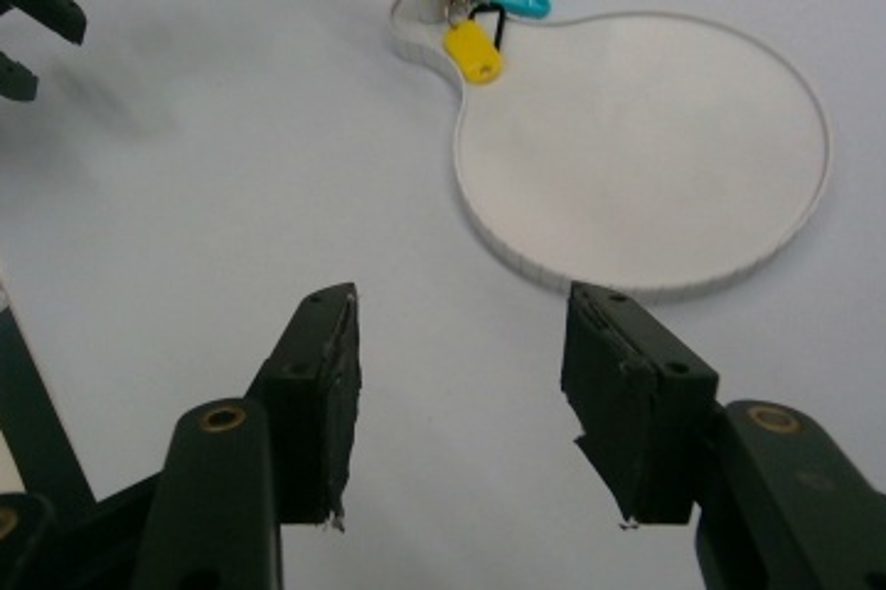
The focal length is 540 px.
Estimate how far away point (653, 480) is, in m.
0.07
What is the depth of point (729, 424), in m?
0.07
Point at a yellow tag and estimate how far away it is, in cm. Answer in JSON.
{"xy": [473, 52], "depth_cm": 29.8}
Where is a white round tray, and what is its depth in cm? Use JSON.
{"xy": [633, 148], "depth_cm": 25.5}
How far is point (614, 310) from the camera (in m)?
0.09
